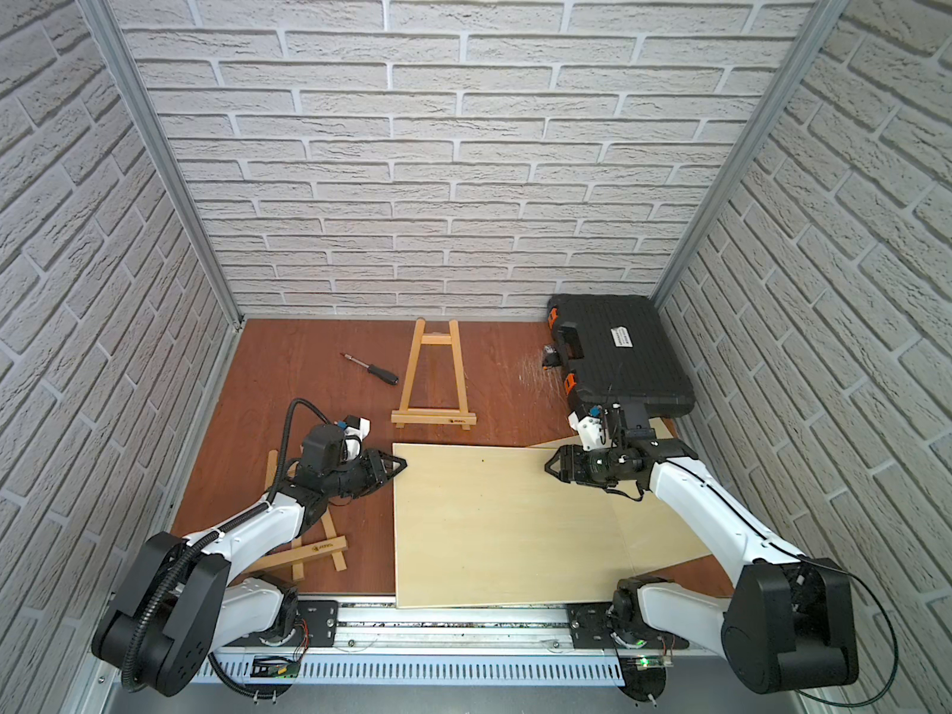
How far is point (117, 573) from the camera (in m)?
0.80
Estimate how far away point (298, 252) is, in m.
1.10
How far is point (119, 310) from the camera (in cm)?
78.5
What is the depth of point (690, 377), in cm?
103.9
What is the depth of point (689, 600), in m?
0.56
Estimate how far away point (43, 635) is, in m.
0.64
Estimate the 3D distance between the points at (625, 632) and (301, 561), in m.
0.56
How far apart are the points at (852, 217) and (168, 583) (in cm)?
104.6
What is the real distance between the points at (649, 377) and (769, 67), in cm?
62.3
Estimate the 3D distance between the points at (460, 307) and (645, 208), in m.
0.52
